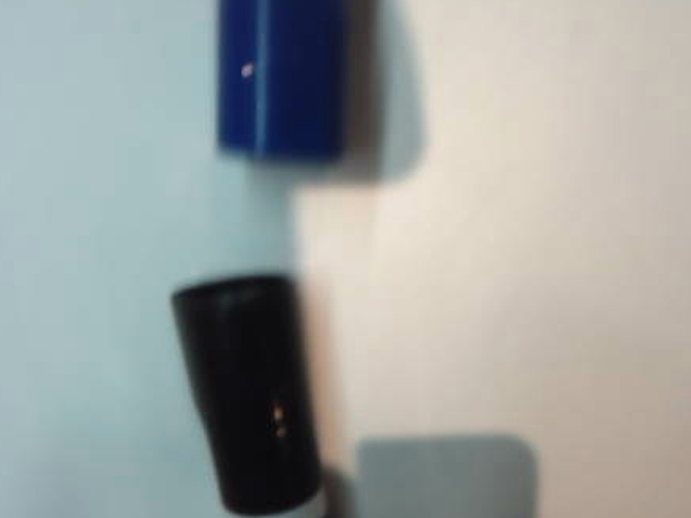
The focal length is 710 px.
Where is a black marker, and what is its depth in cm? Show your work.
Position in the image: (240, 335)
Endpoints: (226, 509), (322, 490)
Apparent span = √((322 - 226)² + (509 - 490)²) = 98 px
Real span ≈ 1.4 cm
Distance from the camera = focal length · real span / apparent span = 710 · 1.4 / 98 = 10.1 cm
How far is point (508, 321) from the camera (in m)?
0.112
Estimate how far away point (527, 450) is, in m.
0.120
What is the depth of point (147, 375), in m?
0.108
